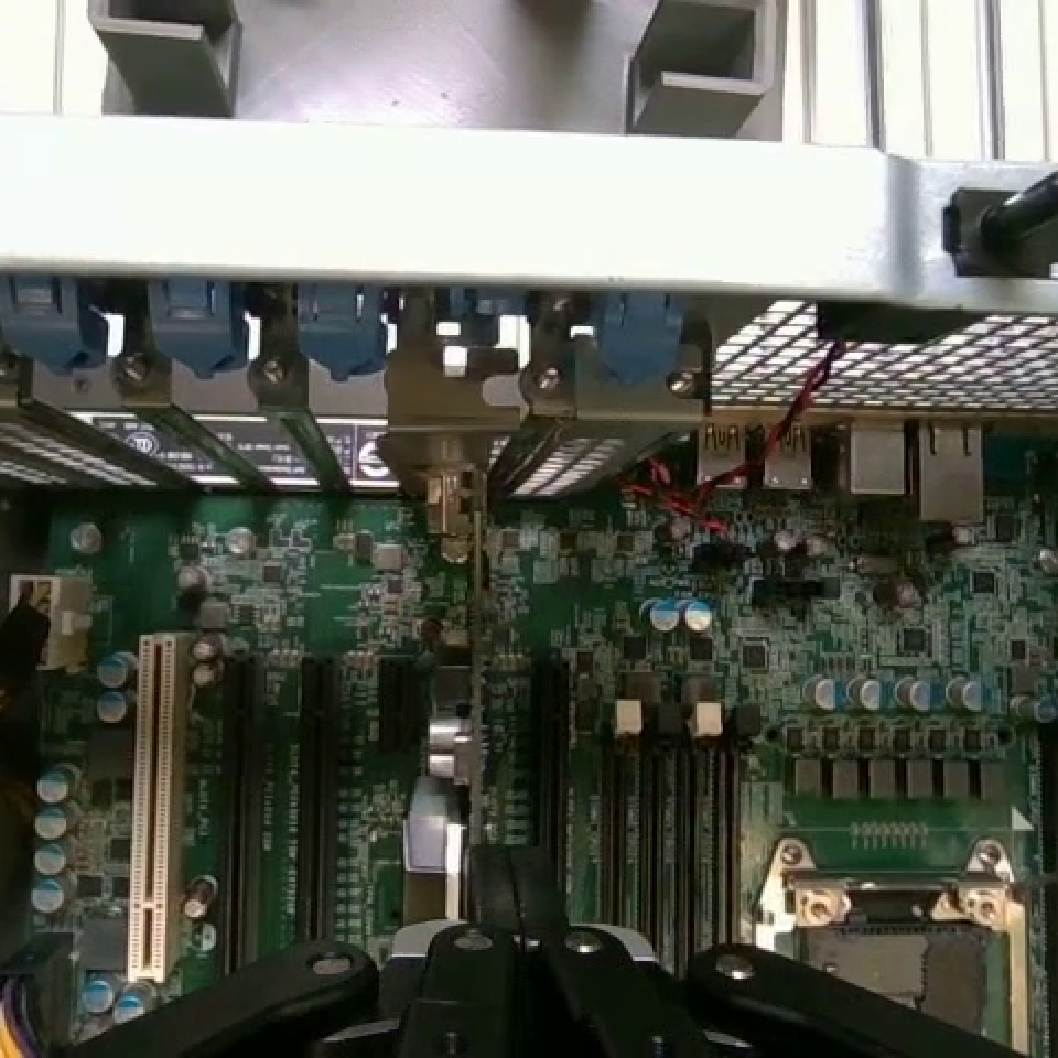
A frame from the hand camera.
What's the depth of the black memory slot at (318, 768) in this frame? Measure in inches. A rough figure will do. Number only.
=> 9
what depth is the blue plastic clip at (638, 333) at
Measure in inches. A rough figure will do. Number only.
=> 5
